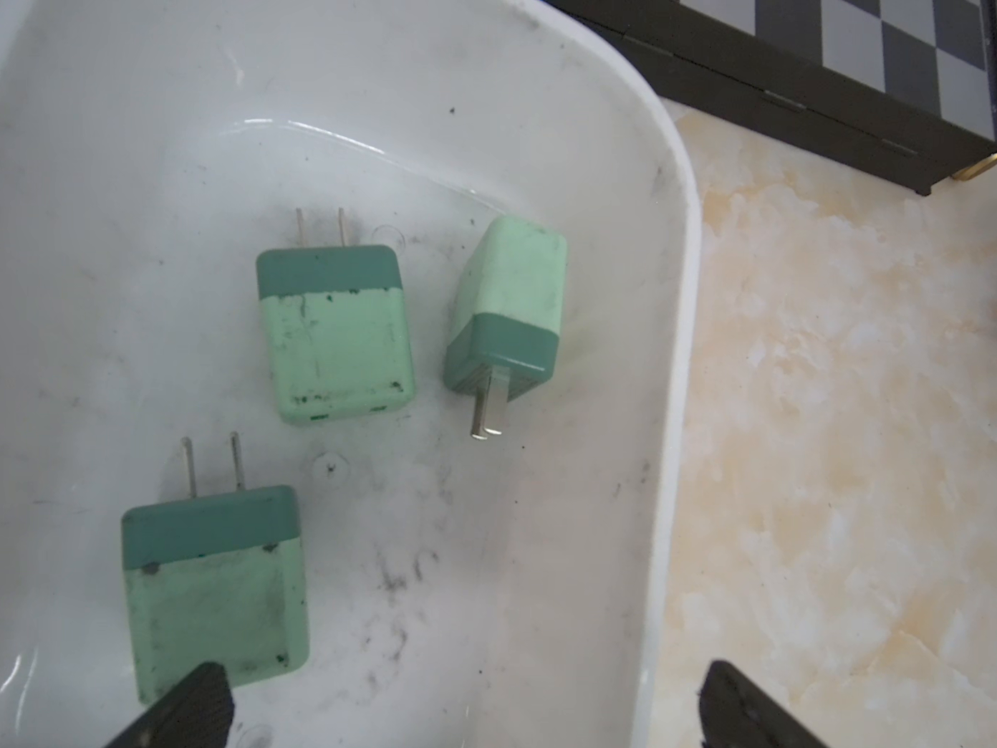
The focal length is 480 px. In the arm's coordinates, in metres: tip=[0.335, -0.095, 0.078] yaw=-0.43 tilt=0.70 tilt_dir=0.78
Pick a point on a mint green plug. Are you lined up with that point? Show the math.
Mint green plug: pixel (509, 299)
Where the gripper would land if lowered straight down: (413, 622)
Gap right in the picture ~ 0.018 m
Gap up in the picture ~ 0.090 m
Picture right, in the arm's axes = (cos(yaw), sin(yaw)) = (cos(-0.43), sin(-0.43)) = (0.909, -0.417)
Picture up, in the arm's axes = (-sin(yaw), cos(yaw)) = (0.417, 0.909)
Move = gap right * picture right + gap up * picture up = 0.018 * (0.909, -0.417) + 0.090 * (0.417, 0.909) = (0.054, 0.074) m
New position = tip + move = (0.335, -0.095) + (0.054, 0.074) = (0.389, -0.021) m
Length of the move = sqrt(0.054**2 + 0.074**2) = 0.092 m
Lined up (within 0.02 m)? 0.092 >= 0.02, so no
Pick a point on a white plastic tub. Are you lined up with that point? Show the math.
White plastic tub: pixel (46, 334)
Where the gripper would land if lowered straight down: (413, 622)
Gap right in the picture ~ -0.097 m
Gap up in the picture ~ 0.073 m
Picture right, in the arm's axes = (cos(yaw), sin(yaw)) = (cos(-0.43), sin(-0.43)) = (0.909, -0.417)
Picture up, in the arm's axes = (-sin(yaw), cos(yaw)) = (0.417, 0.909)
Move = gap right * picture right + gap up * picture up = -0.097 * (0.909, -0.417) + 0.073 * (0.417, 0.909) = (-0.058, 0.107) m
New position = tip + move = (0.335, -0.095) + (-0.058, 0.107) = (0.277, 0.012) m
Length of the move = sqrt((-0.058)**2 + 0.107**2) = 0.122 m
Lined up (within 0.02 m)? 0.122 >= 0.02, so no
